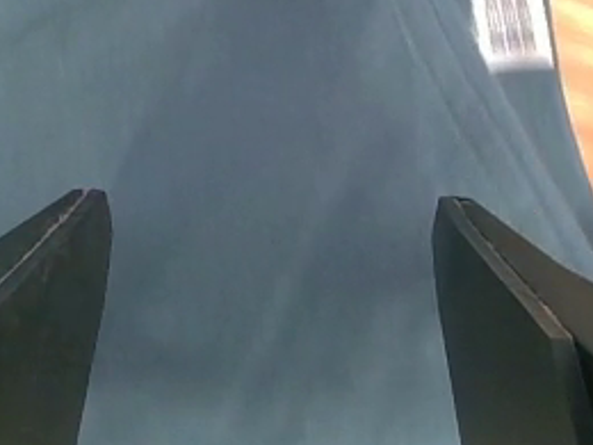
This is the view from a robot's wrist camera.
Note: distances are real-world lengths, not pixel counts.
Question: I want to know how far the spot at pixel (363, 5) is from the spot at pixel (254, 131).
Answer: around 0.031 meters

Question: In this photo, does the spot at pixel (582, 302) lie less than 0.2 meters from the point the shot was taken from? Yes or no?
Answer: yes

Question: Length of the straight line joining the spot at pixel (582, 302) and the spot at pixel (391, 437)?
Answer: around 0.094 meters

